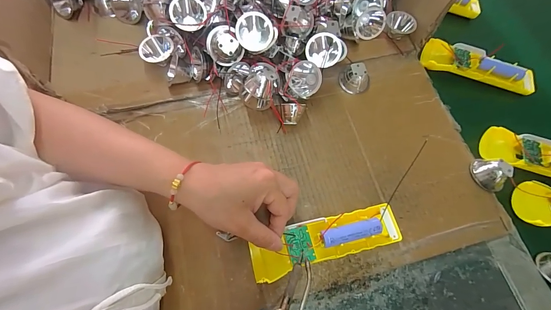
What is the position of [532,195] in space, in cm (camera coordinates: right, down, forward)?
(29.3, 4.6, 31.5)

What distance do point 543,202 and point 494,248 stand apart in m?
0.081

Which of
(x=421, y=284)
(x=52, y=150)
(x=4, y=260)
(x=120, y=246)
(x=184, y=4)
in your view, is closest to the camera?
(x=4, y=260)

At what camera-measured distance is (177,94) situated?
0.364 meters

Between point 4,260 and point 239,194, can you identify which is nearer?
point 4,260

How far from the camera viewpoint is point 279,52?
1.163 feet

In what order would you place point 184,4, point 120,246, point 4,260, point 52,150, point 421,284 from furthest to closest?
1. point 184,4
2. point 421,284
3. point 52,150
4. point 120,246
5. point 4,260

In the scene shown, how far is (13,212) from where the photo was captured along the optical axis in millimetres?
170

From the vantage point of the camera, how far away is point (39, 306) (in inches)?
6.47

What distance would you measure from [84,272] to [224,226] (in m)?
0.102

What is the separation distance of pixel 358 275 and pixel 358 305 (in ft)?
0.097

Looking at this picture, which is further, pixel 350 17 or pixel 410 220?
pixel 350 17

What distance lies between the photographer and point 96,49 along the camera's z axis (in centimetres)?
37.1

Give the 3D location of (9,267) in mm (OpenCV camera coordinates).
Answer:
(-151, 64, 161)

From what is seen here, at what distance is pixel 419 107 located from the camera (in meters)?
0.374

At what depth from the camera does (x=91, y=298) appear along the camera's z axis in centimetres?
18.9

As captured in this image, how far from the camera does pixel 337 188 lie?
0.335m

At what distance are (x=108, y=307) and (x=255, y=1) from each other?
344 mm

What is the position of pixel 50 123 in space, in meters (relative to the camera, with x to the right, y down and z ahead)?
(-0.195, -0.027, 0.245)

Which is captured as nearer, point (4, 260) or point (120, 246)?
point (4, 260)

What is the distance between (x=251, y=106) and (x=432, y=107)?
0.794ft

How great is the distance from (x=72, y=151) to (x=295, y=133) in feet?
0.770

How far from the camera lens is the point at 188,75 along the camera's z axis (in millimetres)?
358
